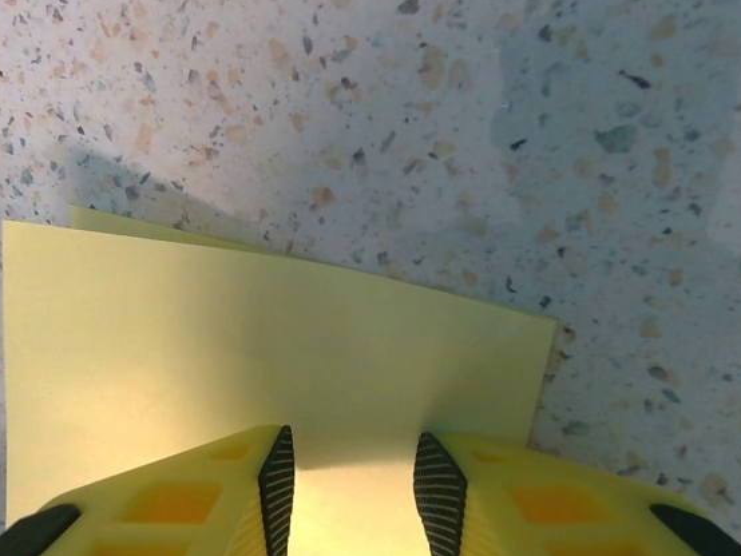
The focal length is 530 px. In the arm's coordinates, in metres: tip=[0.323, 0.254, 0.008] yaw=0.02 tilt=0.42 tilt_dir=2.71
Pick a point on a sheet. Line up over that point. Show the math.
Sheet: pixel (258, 332)
Where the gripper would land: (365, 444)
Error right in the image ~ -0.022 m
Error up in the image ~ 0.019 m
Image right, in the arm's axes = (cos(yaw), sin(yaw)) = (cos(0.02), sin(0.02)) = (1.000, 0.020)
Image up, in the arm's axes = (-sin(yaw), cos(yaw)) = (-0.020, 1.000)
Move = error right * image right + error up * image up = -0.022 * (1.000, 0.020) + 0.019 * (-0.020, 1.000) = (-0.022, 0.019) m
New position = tip + move = (0.323, 0.254) + (-0.022, 0.019) = (0.301, 0.273) m
Distance to move = sqrt((-0.022)**2 + 0.019**2) = 0.029 m
Lined up already (within 0.02 m)? 0.029 >= 0.02, so no
